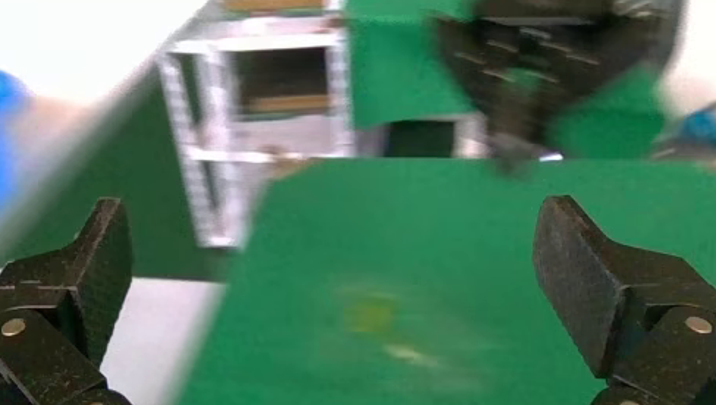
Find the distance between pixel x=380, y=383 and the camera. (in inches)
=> approx. 22 in
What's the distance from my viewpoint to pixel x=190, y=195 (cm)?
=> approx. 224 cm
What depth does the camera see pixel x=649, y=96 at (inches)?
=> approx. 53 in
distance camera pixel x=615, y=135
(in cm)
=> approx. 142 cm
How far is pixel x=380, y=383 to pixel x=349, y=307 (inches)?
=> approx. 4 in
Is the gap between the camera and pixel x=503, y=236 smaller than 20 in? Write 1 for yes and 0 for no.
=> 0
